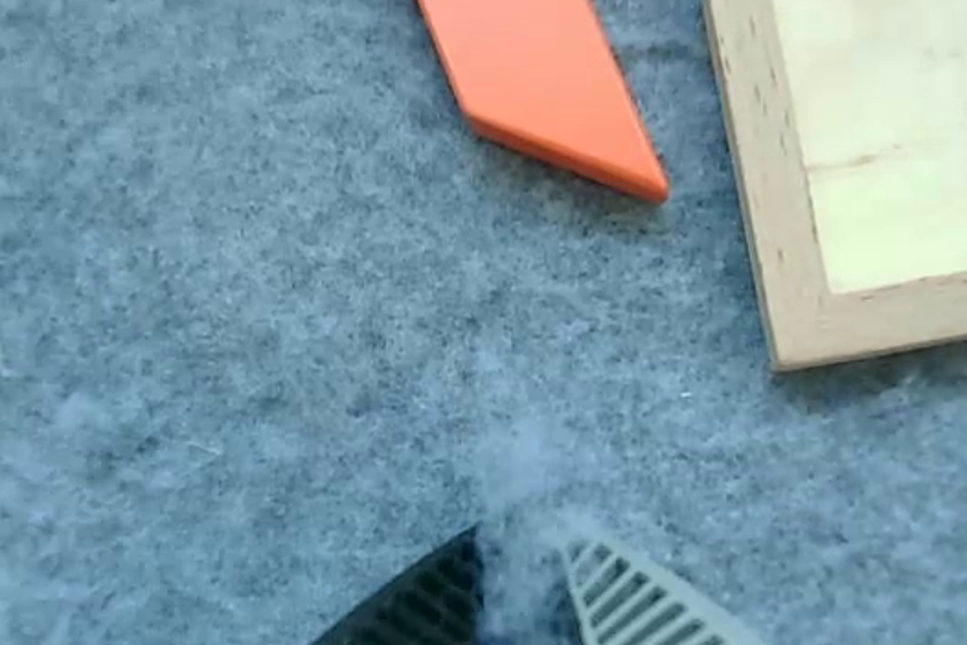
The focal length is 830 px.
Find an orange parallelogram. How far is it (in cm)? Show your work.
Location: (535, 78)
Edge pixels: (460, 106), (607, 43)
Size in pixels = sqrt((607 - 460)^2 + (106 - 43)^2) = 160 px
Actual size: about 2.4 cm
Distance = focal length * actual size / size in pixels = 830 * 2.4 / 160 = 12.4 cm
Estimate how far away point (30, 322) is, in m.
0.14
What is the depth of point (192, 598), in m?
0.14
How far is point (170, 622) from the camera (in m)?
0.14
